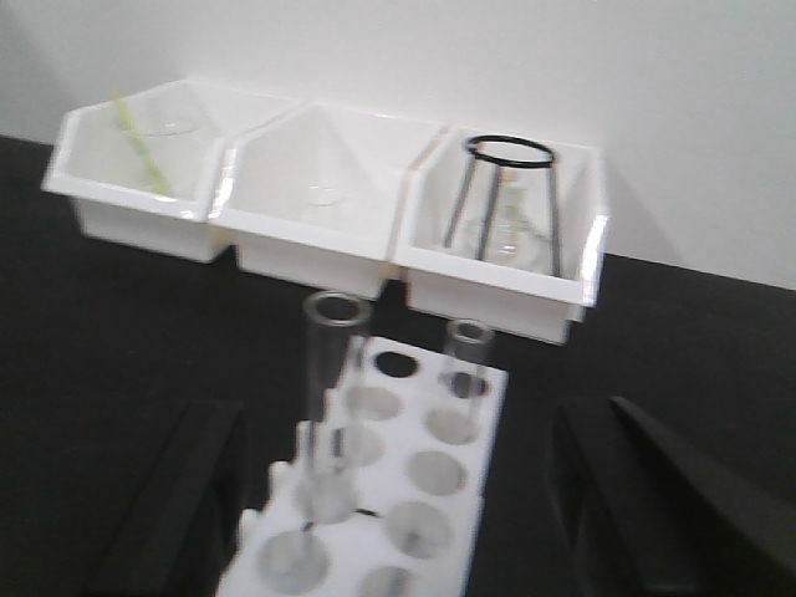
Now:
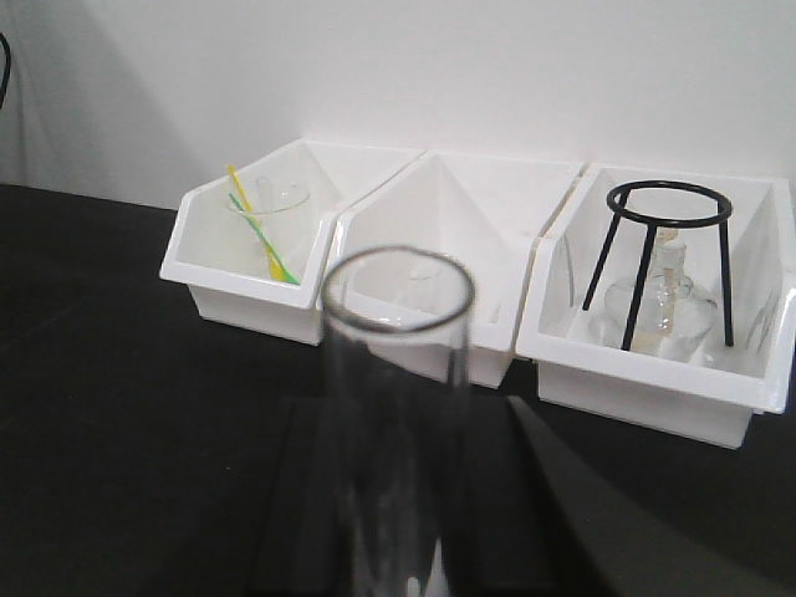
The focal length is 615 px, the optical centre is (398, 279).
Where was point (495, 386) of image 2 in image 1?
[375, 298]
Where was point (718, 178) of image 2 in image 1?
[552, 143]
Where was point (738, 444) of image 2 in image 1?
[562, 341]
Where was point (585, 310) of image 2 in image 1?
[446, 247]
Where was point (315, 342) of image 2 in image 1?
[206, 260]
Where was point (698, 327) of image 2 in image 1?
[535, 254]
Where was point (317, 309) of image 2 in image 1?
[209, 223]
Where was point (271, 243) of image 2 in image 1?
[157, 169]
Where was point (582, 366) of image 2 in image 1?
[446, 272]
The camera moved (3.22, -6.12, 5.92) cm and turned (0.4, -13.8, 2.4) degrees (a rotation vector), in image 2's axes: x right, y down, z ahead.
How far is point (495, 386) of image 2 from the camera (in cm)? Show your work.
Match in image 1: (375, 298)
Lens distortion: small
Without the rotation = (375, 298) rotated by (-0.4, 13.8, -2.4) degrees = (526, 301)
Shift in y = 301 − 386 = -85 px
Pixels from centre = 301 − 279 = 22 px
Depth = (focal length × move down − pixels from centre × move ahead) / shift = (615 × (-6.12) − 22 × 5.92) / (-85) = (-3763.8 − 130.24) / (-85) = -3894.04 / (-85) = 45.8 cm
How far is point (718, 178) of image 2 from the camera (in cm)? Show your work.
Match in image 1: (552, 143)
Lens distortion: small
Without the rotation = (552, 143) rotated by (-0.4, 13.8, -2.4) degrees = (716, 124)
Shift in y = 124 − 178 = -54 px
Pixels from centre = 124 − 279 = -155 px
Depth = (focal length × move down − pixels from centre × move ahead) / shift = (615 × (-6.12) − (-155) × 5.92) / (-54) = (-3763.8 − (-917.6)) / (-54) = -2846.2 / (-54) = 52.7 cm
